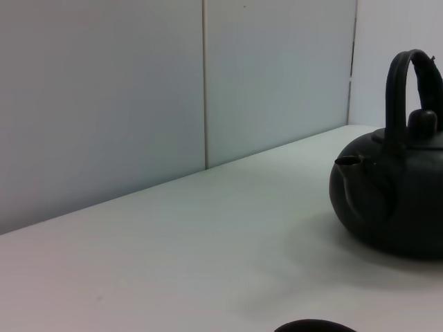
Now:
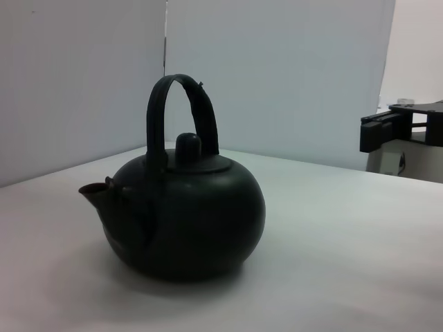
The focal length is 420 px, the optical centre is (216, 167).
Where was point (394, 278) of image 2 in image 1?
out of view
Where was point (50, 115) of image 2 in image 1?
[254, 101]
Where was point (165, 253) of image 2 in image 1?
[404, 227]
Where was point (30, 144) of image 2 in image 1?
[238, 128]
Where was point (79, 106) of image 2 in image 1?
[277, 91]
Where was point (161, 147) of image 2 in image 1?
[401, 123]
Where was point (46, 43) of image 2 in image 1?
[254, 34]
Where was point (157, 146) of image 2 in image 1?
[397, 122]
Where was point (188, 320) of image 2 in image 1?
[433, 294]
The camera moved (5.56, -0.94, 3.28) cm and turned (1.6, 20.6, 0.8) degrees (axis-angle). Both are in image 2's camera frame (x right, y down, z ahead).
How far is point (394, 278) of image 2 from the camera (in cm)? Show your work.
In image 1: out of view, so can't triangulate
Depth ≈ 35.8 cm
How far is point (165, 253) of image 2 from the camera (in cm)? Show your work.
In image 1: (404, 227)
Lens distortion: small
Corrected for the turn = (404, 227) rotated by (-1.6, -20.6, -0.8) degrees = (243, 232)
Disparity in x = 243 − 165 = 78 px
Pixels from centre = 243 − 216 = 27 px
Depth = (focal length × move right − pixels from centre × move ahead) ÷ disparity = (420 × 5.56 − 27 × 3.28) ÷ 78 = (2335.2 − 88.56) ÷ 78 = 2246.64 ÷ 78 = 28.8 cm
